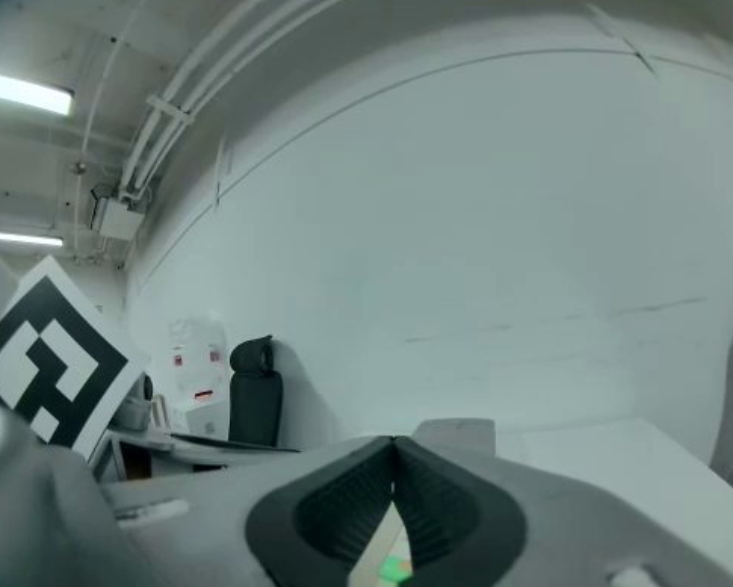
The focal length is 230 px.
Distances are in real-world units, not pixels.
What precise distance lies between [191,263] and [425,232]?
69.10 inches

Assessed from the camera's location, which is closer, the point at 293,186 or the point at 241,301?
the point at 293,186

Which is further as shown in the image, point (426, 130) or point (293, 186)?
point (293, 186)

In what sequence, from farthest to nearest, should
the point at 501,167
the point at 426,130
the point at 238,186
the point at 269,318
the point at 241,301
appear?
1. the point at 238,186
2. the point at 241,301
3. the point at 269,318
4. the point at 426,130
5. the point at 501,167

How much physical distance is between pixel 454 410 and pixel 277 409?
604mm

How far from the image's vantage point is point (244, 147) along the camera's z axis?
138.9 cm

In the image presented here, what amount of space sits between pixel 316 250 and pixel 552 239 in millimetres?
824

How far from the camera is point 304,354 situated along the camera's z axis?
2.970 ft

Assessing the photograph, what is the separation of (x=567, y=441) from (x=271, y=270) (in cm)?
126.2

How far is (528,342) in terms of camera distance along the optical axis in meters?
0.526

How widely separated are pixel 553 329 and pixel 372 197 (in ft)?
2.413

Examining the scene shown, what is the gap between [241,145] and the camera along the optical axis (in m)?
1.424

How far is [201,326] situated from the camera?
1.173 m

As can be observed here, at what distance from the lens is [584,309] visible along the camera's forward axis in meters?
0.457

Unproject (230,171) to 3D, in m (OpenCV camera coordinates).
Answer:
(-0.953, -0.855, 1.427)

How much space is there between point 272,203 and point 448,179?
84.8cm

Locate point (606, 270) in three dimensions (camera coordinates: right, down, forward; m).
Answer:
(0.653, -0.087, 0.432)

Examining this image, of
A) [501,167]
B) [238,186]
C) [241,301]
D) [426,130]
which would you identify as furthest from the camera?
[238,186]

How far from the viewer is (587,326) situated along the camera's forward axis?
0.447 m

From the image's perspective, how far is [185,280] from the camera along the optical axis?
1607 mm

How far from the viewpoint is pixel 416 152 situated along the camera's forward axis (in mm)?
757

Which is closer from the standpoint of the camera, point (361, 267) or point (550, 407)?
point (550, 407)

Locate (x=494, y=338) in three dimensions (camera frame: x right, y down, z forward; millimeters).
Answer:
(362, 122, 573)
